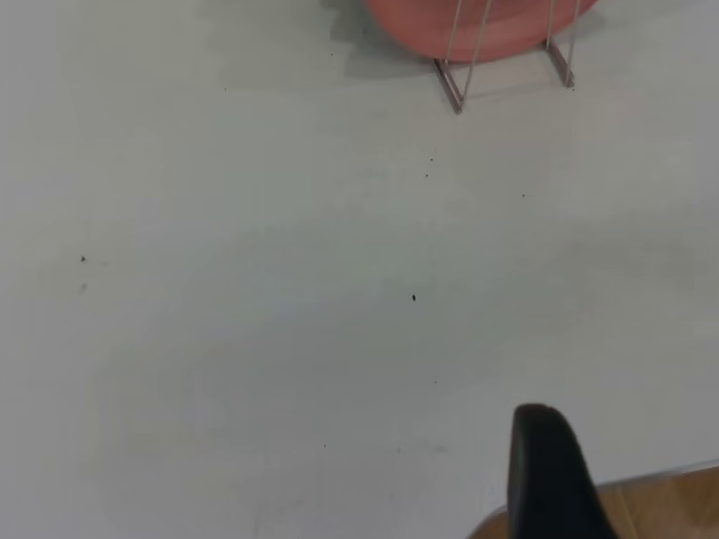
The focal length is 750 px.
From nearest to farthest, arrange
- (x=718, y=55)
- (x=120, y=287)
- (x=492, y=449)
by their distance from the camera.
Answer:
(x=492, y=449)
(x=120, y=287)
(x=718, y=55)

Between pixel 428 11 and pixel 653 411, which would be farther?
pixel 428 11

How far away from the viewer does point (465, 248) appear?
0.490 metres

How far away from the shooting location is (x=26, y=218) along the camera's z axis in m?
0.515

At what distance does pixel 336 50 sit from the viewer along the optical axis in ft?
1.879

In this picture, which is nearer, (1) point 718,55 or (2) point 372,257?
(2) point 372,257

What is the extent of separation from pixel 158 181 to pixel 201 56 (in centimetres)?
11.3

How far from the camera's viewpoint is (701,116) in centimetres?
53.1

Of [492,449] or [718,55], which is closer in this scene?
[492,449]

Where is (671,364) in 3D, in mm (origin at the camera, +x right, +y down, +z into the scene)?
(187, 57, 447)

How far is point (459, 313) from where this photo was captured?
18.45 inches

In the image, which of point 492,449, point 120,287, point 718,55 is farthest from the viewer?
point 718,55

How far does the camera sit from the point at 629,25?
57.3cm

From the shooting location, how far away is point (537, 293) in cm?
47.3

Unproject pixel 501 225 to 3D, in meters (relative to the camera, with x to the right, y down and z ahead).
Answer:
(0.095, -0.029, 0.497)

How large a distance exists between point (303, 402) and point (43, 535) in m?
0.159

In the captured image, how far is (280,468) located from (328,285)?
4.70 inches

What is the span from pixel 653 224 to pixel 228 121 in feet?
0.993

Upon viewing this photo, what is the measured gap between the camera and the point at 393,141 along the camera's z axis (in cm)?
53.3

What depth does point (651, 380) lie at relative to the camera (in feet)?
1.455

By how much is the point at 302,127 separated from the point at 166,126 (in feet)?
0.319

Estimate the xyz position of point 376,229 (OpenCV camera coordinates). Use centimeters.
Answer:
(1.1, -2.7, 50.0)

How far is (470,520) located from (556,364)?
10.7 cm
